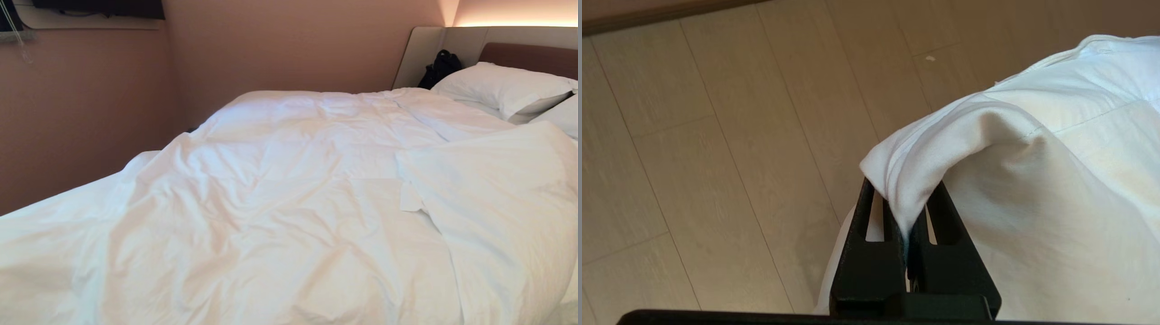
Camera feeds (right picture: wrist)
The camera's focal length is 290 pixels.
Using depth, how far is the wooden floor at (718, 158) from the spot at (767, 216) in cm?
20.2
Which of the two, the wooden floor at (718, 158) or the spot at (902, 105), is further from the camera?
spot at (902, 105)
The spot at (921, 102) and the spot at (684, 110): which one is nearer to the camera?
spot at (684, 110)
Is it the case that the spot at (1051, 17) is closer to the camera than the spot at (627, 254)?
no
